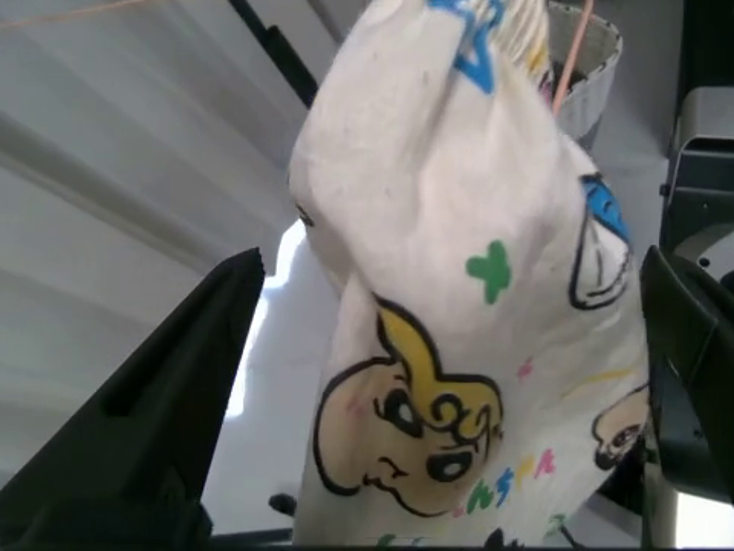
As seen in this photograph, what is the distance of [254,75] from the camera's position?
120.8 cm

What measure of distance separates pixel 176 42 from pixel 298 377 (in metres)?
0.82

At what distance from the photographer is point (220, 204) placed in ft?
3.86

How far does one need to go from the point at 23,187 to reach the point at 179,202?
0.29 metres

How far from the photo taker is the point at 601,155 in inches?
49.63

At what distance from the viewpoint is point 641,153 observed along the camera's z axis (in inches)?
48.28

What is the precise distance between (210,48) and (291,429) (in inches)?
35.81

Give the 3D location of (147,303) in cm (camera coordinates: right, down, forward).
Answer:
(-45.2, 5.9, 107.5)

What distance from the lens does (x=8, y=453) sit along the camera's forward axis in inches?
36.41

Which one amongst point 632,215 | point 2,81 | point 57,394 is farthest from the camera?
point 632,215

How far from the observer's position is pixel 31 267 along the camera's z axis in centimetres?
88.1

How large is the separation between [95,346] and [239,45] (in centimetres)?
71.1

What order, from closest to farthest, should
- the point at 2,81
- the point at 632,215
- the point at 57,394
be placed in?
the point at 2,81 → the point at 57,394 → the point at 632,215

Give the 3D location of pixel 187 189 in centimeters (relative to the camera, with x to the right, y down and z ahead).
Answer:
(-37.9, -18.3, 109.8)

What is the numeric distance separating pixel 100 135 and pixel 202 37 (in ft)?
1.03

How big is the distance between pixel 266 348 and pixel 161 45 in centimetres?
76.3

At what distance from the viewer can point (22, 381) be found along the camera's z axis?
905 mm

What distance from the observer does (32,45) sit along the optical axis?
827 mm

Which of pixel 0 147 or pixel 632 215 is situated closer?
pixel 0 147

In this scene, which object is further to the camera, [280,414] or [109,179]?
[280,414]

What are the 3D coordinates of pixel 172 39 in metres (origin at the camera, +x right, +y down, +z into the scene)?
(-0.380, -0.464, 1.014)

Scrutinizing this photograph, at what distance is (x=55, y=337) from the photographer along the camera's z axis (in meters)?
0.93
